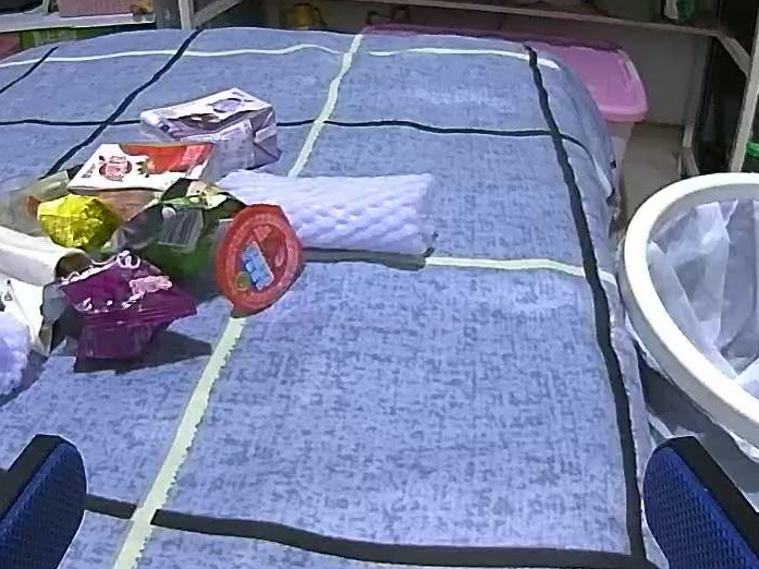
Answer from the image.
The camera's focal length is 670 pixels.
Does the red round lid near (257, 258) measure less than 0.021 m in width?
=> no
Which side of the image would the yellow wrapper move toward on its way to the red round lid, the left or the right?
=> right
